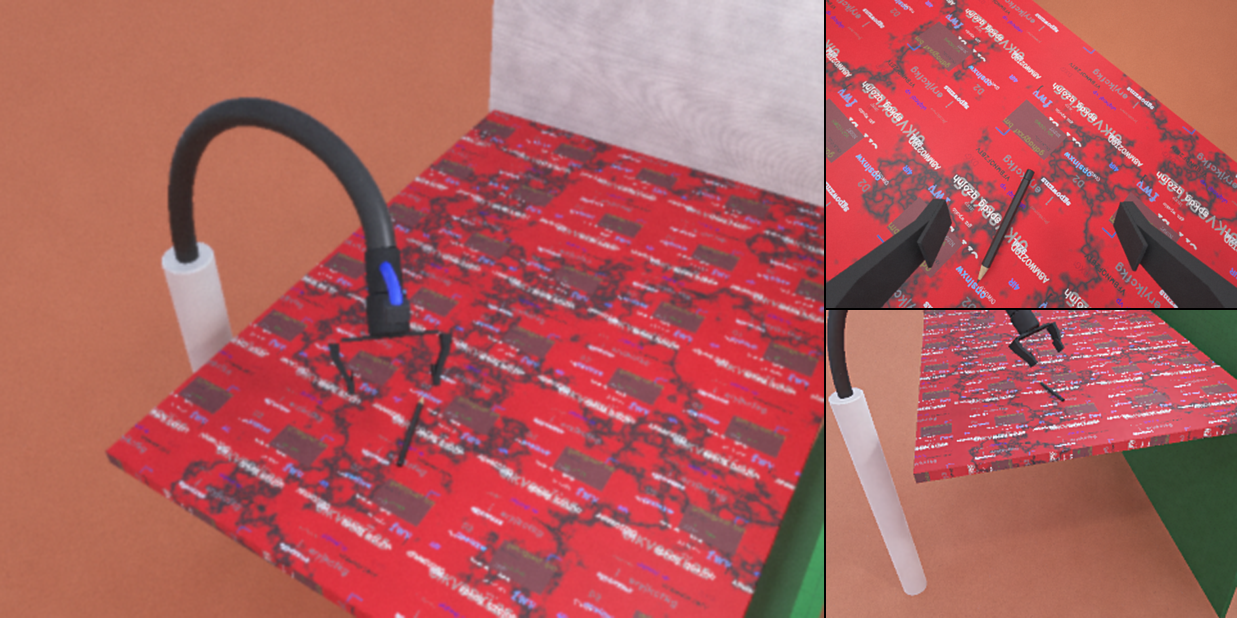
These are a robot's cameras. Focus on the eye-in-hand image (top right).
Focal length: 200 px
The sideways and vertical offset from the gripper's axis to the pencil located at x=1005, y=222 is 3.0 cm left and 8.0 cm down.
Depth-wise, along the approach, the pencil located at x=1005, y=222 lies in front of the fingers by 6.1 cm.
